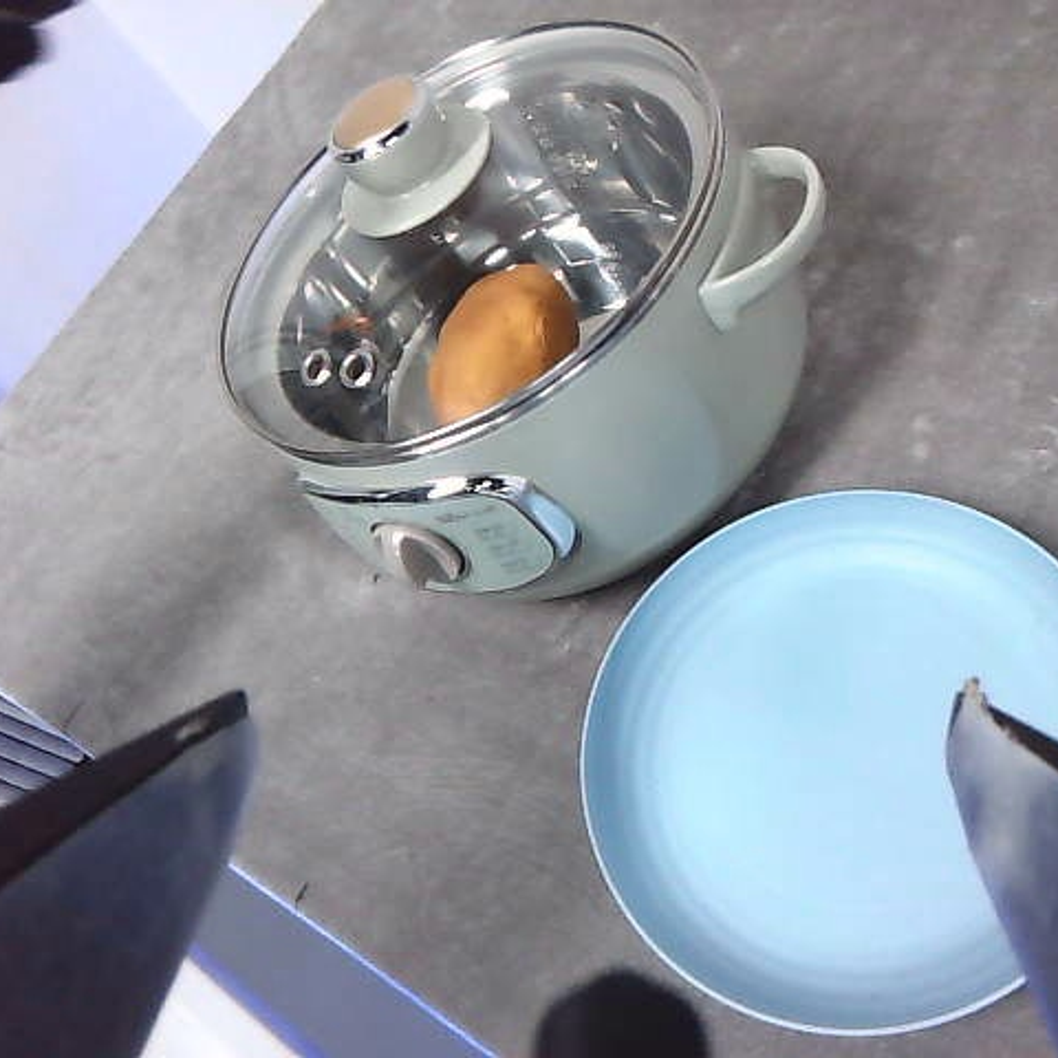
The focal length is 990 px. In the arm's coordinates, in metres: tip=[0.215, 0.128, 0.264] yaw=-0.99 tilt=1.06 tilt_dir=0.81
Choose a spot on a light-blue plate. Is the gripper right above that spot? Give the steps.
Light-blue plate: at (776, 836)
Where the gripper would land: (883, 1039)
Error right in the image ≈ -0.029 m
Error up in the image ≈ 0.071 m
Image right, in the arm's axes = (cos(yaw), sin(yaw)) = (cos(-0.99), sin(-0.99)) = (0.549, -0.836)
Image up, in the arm's axes = (-sin(yaw), cos(yaw)) = (0.836, 0.549)
Move = error right * image right + error up * image up = -0.029 * (0.549, -0.836) + 0.071 * (0.836, 0.549) = (0.043, 0.063) m
New position = tip + move = (0.215, 0.128) + (0.043, 0.063) = (0.258, 0.191) m
Length of the move = sqrt(0.043^2 + 0.063^2) = 0.076 m
Lined up (within 0.02 m)? 0.076 >= 0.02, so no
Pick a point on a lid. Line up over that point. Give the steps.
Lid: at (556, 148)
Where the gripper would land: (883, 1039)
Error right in the image ≈ -0.077 m
Error up in the image ≈ 0.367 m
Image right, in the arm's axes = (cos(yaw), sin(yaw)) = (cos(-0.99), sin(-0.99)) = (0.549, -0.836)
Image up, in the arm's axes = (-sin(yaw), cos(yaw)) = (0.836, 0.549)
Move = error right * image right + error up * image up = -0.077 * (0.549, -0.836) + 0.367 * (0.836, 0.549) = (0.265, 0.266) m
New position = tip + move = (0.215, 0.128) + (0.265, 0.266) = (0.480, 0.394) m
Length of the move = sqrt(0.265^2 + 0.266^2) = 0.375 m
Lined up before moving (within 0.02 m)? 0.375 >= 0.02, so no
